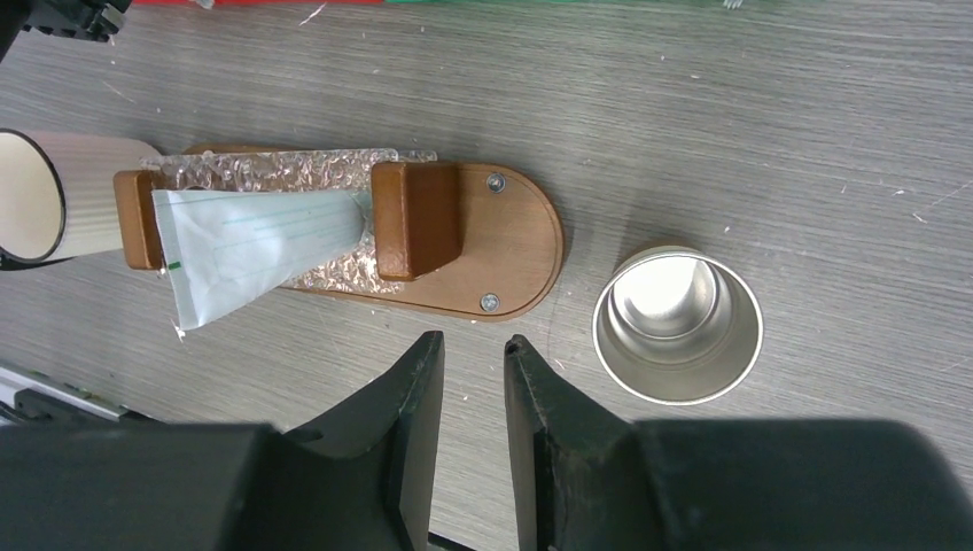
- Distance between end-effector fingertips and the shiny round metal cup @ (677, 326) in m?
- 0.213 m
